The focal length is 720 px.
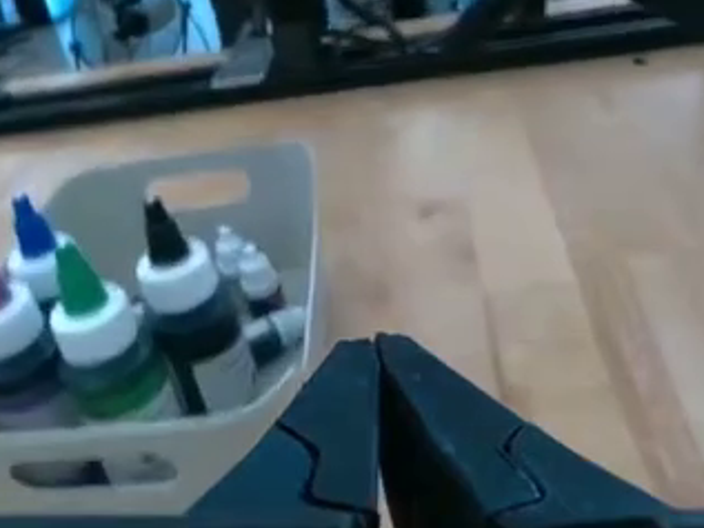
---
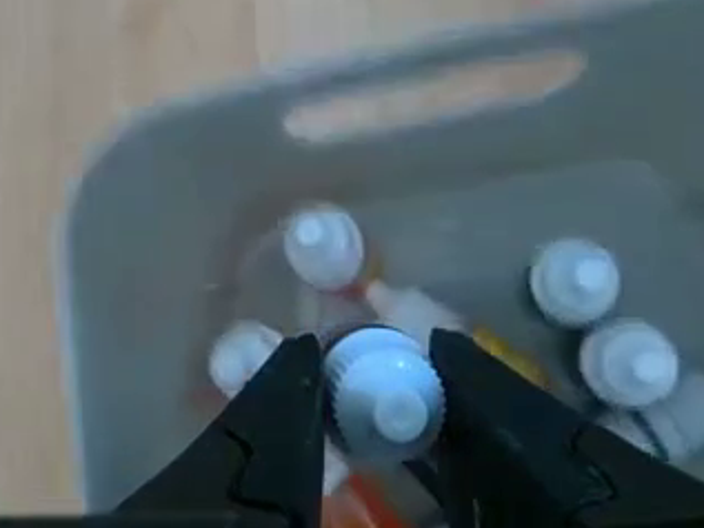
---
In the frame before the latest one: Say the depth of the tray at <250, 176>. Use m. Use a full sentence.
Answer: The picture puts the tray at <250, 176> at a depth of 0.377 metres.
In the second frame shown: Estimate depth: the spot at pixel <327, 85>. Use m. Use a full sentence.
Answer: In camera coordinates, the spot at pixel <327, 85> has a depth of 0.159 metres.
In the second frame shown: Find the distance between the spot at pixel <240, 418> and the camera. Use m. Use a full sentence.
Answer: Seen from the camera, the spot at pixel <240, 418> lies at a depth of 0.078 metres.
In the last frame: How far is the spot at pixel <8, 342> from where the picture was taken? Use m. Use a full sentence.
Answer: The spot at pixel <8, 342> lies at roughly 0.208 metres from the camera.
